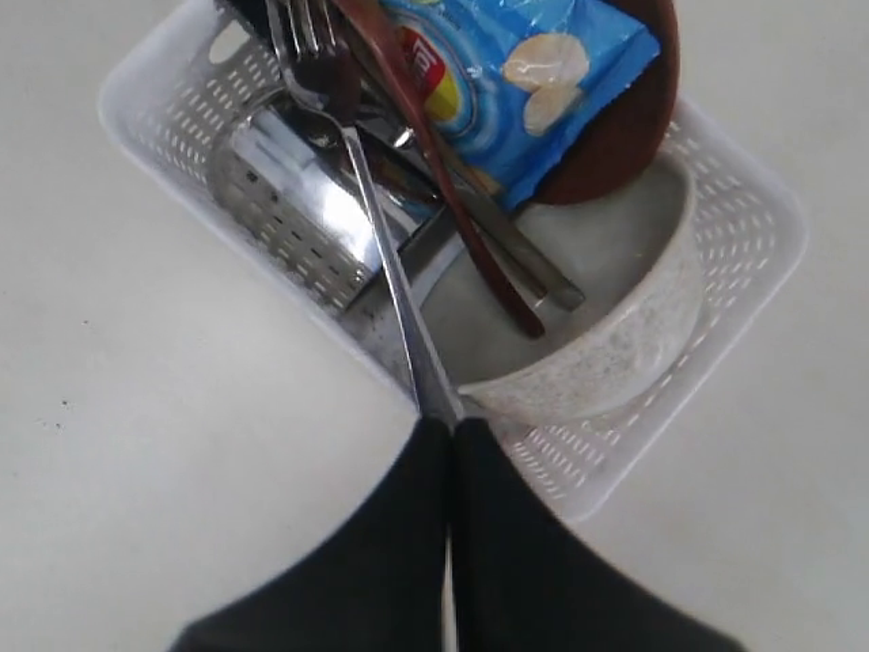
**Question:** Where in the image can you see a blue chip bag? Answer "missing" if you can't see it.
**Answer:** x=516, y=69

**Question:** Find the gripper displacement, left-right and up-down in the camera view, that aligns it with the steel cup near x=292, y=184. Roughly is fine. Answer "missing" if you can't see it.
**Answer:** left: 0.05 m / up: 0.03 m

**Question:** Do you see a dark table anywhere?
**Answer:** no

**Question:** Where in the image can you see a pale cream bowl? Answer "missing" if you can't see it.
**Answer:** x=611, y=361

